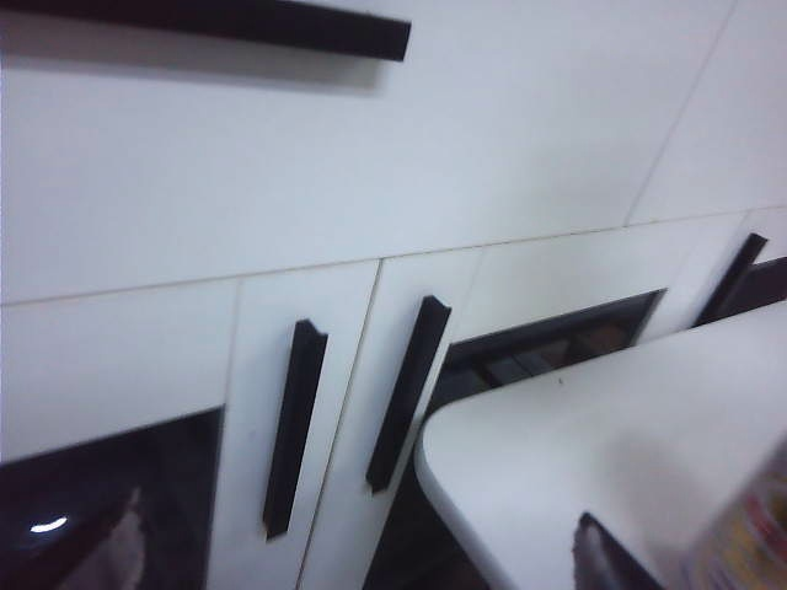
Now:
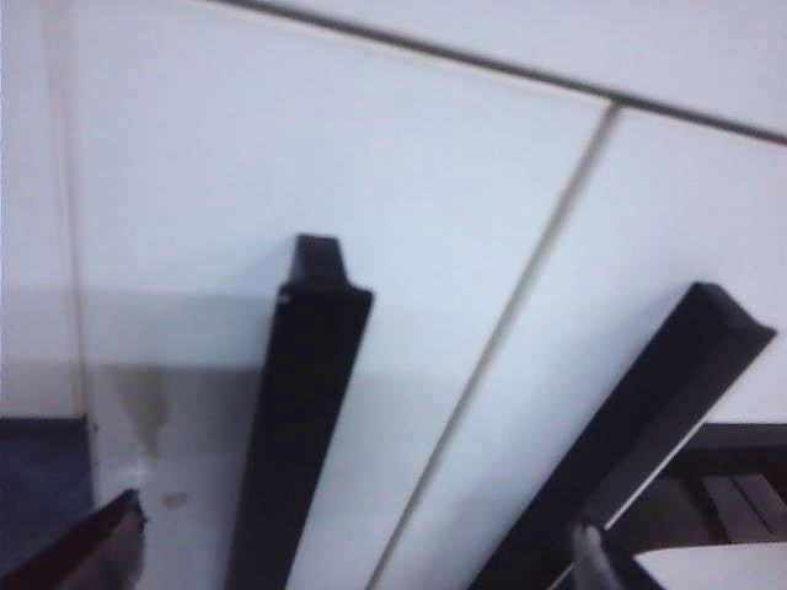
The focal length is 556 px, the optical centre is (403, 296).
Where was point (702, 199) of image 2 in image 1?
[422, 270]
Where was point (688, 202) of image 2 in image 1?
[417, 273]
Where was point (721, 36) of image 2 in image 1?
[411, 227]
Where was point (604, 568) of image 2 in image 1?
on the gripper
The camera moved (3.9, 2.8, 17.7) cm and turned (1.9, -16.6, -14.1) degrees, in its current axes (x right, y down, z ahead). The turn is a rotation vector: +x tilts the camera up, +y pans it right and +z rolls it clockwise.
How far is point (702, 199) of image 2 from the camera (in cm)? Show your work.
In image 1: (422, 270)
Lens distortion: small
With the camera's turn undone = (422, 270) rotated by (-1.9, 16.6, 14.1) degrees = (592, 314)
Parallax in y = 314 - 199 = 115 px
Pixels from centre = 314 - 296 = 18 px
Depth = (focal length · move down - pixels from centre · move ahead) / parallax = (556 · 2.8 - 18 · 17.7) / 115 = (1556.8 - 318.6) / 115 = 1238.2 / 115 = 10.8 cm
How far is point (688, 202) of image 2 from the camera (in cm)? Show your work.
In image 1: (417, 273)
Lens distortion: small
With the camera's turn undone = (417, 273) rotated by (-1.9, 16.6, 14.1) degrees = (586, 316)
Parallax in y = 316 - 202 = 114 px
Pixels from centre = 316 - 296 = 20 px
Depth = (focal length · move down - pixels from centre · move ahead) / parallax = (556 · 2.8 - 20 · 17.7) / 114 = (1556.8 - 354) / 114 = 1202.8 / 114 = 10.6 cm
